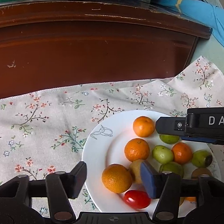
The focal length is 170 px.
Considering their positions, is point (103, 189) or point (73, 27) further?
point (73, 27)

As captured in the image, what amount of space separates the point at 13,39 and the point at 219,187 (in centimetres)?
28.7

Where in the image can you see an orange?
(116, 178)

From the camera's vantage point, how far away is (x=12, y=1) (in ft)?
0.558

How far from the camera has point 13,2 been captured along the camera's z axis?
172 mm

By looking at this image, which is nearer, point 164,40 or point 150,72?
point 164,40

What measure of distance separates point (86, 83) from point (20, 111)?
132mm

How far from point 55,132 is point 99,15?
182 mm

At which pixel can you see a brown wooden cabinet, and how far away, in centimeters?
(79, 55), 27.8 centimeters

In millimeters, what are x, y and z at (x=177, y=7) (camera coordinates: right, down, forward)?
(177, -292, 394)

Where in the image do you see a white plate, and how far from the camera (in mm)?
(100, 148), 223 mm

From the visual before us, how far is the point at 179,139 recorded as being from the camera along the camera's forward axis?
25.5 cm

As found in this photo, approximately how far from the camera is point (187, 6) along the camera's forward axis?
36.7 cm

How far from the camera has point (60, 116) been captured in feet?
0.871

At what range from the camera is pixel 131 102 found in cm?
31.2

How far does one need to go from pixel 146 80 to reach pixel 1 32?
0.297m

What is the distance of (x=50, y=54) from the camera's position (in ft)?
0.844

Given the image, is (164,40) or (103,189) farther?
(164,40)

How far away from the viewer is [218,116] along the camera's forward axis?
100mm

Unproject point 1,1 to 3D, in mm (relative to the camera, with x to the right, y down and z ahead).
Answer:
(-148, -152, 162)
